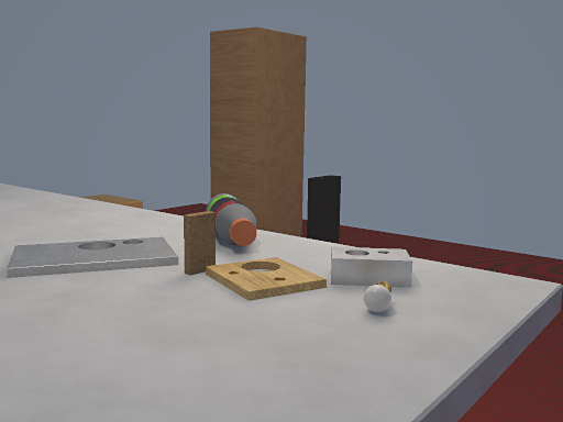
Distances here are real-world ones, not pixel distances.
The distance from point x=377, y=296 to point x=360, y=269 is 83 millimetres.
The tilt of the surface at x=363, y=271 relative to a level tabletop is 90°.
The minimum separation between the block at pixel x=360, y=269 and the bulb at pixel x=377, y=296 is 43 millimetres.
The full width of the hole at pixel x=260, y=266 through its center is 40 millimetres.
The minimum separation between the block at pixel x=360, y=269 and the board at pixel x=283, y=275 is 10 millimetres.
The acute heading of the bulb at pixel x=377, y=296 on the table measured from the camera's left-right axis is 70°.
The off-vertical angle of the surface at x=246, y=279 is 90°.
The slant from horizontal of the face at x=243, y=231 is 90°.
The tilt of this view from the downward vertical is 80°.
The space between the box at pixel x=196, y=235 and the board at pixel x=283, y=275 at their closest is 7 millimetres.
